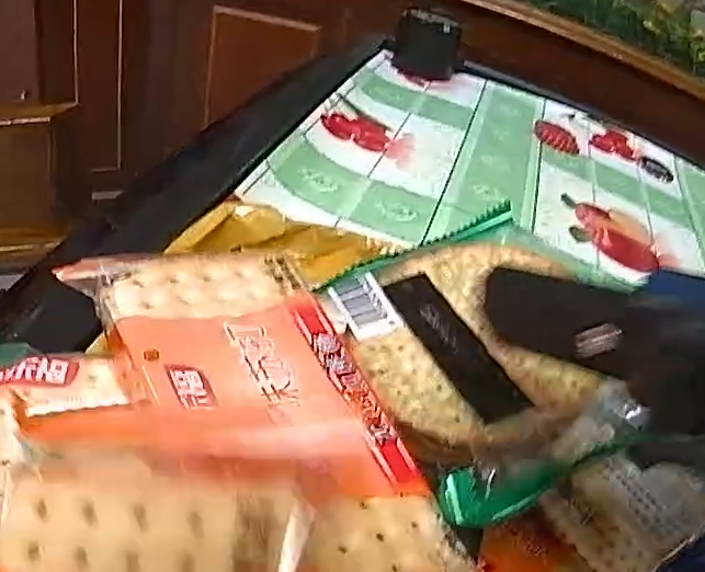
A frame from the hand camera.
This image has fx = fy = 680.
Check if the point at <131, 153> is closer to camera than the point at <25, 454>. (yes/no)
No
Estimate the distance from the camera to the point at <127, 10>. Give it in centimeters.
Approximately 130.1 centimetres
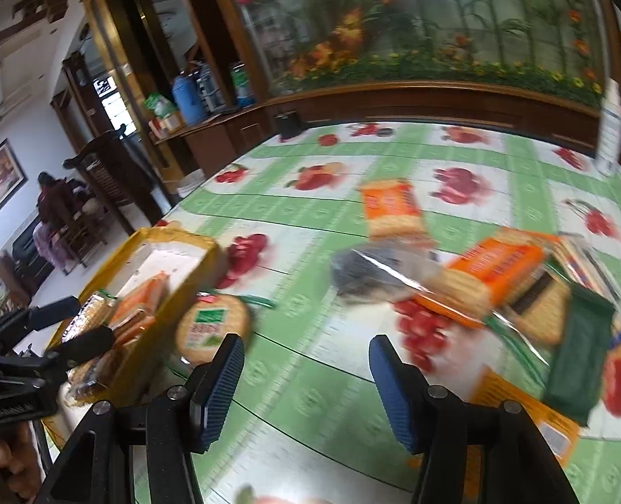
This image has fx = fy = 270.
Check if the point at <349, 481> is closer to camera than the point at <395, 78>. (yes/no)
Yes
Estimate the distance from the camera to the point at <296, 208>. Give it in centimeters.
Approximately 35.0 centimetres
